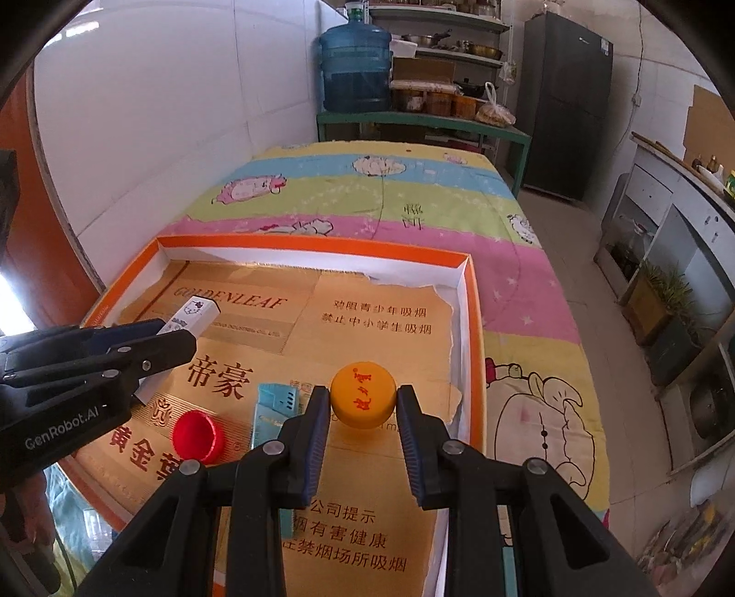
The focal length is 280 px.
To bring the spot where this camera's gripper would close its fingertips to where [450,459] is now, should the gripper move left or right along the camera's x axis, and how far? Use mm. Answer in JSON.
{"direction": "right", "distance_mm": 23}

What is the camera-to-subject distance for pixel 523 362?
16.9 cm

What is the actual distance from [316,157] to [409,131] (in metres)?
1.376

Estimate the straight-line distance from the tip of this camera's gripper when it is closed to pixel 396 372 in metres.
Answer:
0.037

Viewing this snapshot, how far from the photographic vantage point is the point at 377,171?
389 mm

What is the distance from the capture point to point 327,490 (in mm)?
120

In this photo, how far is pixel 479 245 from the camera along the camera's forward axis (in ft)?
0.842

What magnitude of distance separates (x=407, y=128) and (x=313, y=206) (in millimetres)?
1584

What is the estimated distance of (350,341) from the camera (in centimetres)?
17.7

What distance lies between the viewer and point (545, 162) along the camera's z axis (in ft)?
4.805

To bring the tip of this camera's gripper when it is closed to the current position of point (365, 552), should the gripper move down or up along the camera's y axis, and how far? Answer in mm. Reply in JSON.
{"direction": "down", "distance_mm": 72}

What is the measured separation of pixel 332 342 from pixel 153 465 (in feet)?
0.473

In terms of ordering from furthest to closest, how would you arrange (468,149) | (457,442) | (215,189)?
(468,149)
(215,189)
(457,442)

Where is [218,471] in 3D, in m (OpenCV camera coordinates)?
(-0.044, 0.045, 0.067)

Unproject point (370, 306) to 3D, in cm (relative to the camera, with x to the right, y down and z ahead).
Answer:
(0.4, -1.0, 19.7)

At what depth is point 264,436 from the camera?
0.125 meters

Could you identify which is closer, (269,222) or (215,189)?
(269,222)

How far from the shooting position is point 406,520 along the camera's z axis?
110 millimetres

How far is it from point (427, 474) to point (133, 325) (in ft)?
0.559

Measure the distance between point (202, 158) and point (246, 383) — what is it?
1.462 ft

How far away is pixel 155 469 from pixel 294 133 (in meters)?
0.895

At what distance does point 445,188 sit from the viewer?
0.349 meters

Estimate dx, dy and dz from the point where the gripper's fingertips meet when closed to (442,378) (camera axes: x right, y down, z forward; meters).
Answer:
(0.044, -0.003, 0.029)

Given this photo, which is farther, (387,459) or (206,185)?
(206,185)

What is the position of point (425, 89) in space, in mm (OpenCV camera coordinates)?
(224, -862, 769)

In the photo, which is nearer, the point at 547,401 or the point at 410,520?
the point at 410,520

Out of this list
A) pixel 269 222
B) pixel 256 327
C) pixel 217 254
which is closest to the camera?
pixel 256 327
